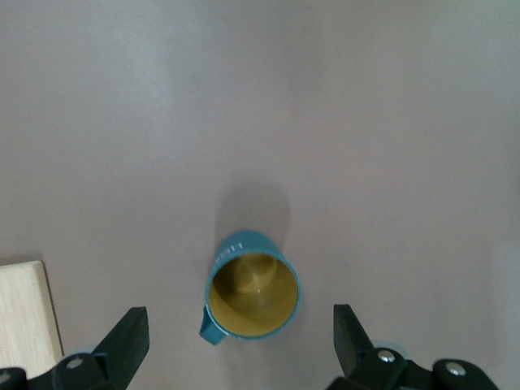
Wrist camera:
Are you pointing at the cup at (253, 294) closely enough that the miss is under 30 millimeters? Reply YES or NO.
NO
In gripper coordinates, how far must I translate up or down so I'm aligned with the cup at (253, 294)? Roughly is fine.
Down: 7 centimeters
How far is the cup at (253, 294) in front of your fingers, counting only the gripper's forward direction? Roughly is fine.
About 18 centimeters
